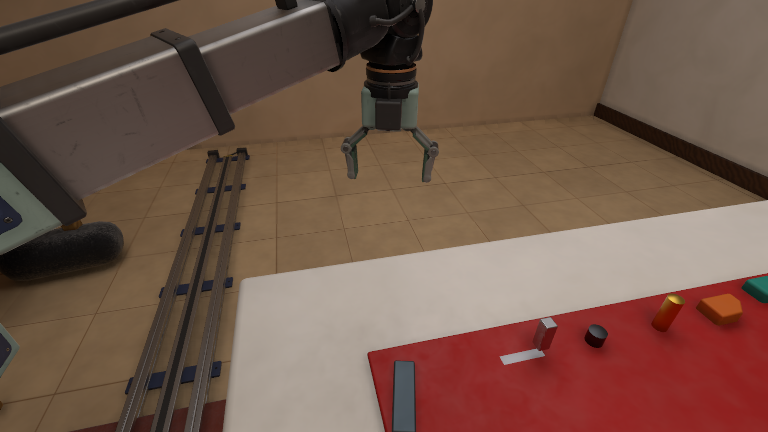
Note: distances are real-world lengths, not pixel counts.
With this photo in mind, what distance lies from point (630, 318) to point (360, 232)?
1512 millimetres

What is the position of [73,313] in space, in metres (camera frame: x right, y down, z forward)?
(-1.276, 0.401, 1.554)

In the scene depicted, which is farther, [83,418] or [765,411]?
[83,418]

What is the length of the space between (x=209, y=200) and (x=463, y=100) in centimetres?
215.1

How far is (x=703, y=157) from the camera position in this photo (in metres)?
2.66

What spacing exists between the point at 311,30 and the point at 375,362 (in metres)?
0.43

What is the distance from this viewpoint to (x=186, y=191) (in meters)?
2.38

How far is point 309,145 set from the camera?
2.98 metres

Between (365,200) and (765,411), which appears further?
(365,200)

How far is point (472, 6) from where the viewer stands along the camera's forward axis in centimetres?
281.3

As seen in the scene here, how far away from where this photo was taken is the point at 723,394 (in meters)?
0.51

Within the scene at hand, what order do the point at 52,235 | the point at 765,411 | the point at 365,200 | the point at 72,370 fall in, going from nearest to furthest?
the point at 765,411 → the point at 72,370 → the point at 52,235 → the point at 365,200

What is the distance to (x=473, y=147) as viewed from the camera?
296.4 cm

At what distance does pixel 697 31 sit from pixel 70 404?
3965mm

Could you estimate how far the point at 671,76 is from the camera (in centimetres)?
283.8

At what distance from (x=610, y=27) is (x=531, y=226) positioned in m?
2.23

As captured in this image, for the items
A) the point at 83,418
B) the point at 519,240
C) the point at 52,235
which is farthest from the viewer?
the point at 52,235

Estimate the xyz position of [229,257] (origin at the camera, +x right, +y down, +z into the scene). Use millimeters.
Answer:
(-748, 201, 1830)

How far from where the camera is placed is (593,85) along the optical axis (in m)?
3.42

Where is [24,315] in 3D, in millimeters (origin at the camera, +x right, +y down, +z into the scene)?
(-1468, 406, 1544)

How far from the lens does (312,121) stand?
300.9 cm

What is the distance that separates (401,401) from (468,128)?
10.077ft

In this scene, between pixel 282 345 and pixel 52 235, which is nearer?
pixel 282 345
